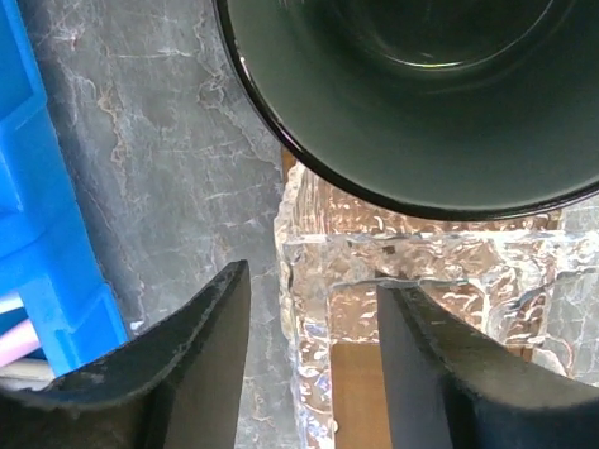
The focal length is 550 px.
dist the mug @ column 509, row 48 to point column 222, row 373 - 5 inches.
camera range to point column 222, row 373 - 4 inches.
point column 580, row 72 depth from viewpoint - 5 inches.
